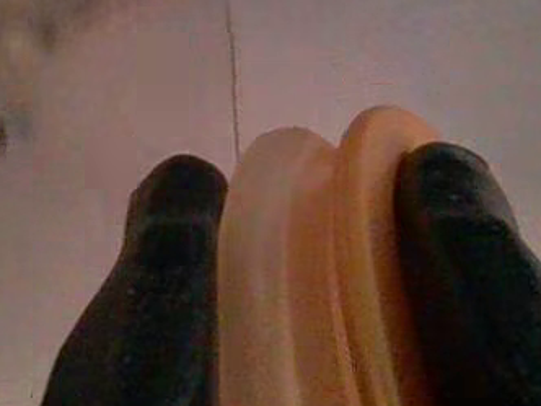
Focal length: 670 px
Please report the distance between the lens and the spot at pixel (258, 229). Roughly is fine.
around 8 cm
The spot at pixel (116, 294) is how far from the camera? Roughly is fine.
around 7 cm
camera to the spot at pixel (400, 304) distance pls
Roughly is fine.
around 7 cm
Which is more close to camera, the spot at pixel (170, 377) or the spot at pixel (152, 189)?
the spot at pixel (170, 377)
how far the spot at pixel (258, 229) from the spot at pixel (400, 304)
Roughly is fine.
around 2 cm
